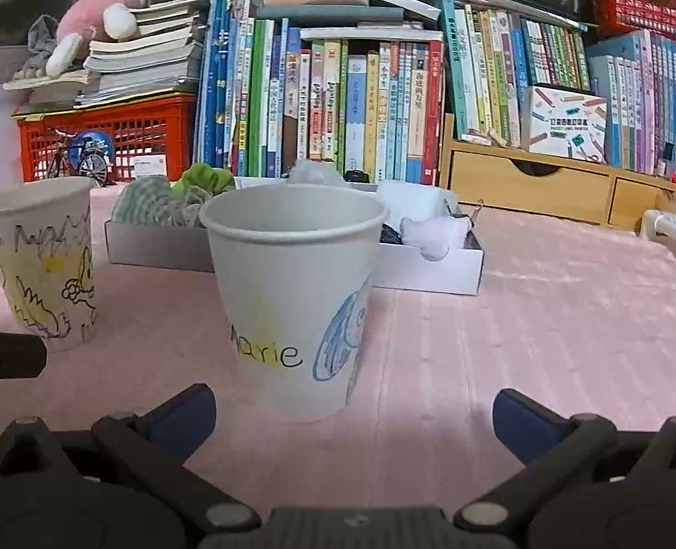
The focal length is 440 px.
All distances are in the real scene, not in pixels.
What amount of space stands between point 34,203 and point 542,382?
0.919 feet

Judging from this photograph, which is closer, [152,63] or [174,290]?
[174,290]

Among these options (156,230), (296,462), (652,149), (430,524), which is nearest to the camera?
(430,524)

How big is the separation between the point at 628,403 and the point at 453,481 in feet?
0.387

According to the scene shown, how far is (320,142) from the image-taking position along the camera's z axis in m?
0.628

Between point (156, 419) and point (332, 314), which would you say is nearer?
point (156, 419)

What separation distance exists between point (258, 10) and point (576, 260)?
542mm

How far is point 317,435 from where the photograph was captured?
0.575ft

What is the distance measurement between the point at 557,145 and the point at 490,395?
0.474 metres

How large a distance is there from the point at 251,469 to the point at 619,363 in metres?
0.219

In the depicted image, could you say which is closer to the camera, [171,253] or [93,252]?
[171,253]

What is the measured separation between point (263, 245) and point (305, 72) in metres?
0.527

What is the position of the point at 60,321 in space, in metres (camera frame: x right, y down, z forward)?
(-0.159, 0.026, 0.213)

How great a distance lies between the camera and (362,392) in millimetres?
204

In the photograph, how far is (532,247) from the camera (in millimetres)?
427

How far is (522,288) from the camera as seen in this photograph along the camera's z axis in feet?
1.070

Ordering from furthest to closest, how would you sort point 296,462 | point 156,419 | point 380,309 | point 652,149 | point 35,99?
point 35,99, point 652,149, point 380,309, point 296,462, point 156,419

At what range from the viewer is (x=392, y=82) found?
58.2 cm

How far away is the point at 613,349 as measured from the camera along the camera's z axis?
9.52 inches

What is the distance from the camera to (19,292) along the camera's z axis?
195 millimetres

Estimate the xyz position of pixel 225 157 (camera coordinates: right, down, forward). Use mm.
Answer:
(-168, -174, 622)

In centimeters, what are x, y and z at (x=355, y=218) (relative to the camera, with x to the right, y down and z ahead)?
(0.8, -2.5, 19.0)

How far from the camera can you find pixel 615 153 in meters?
0.529
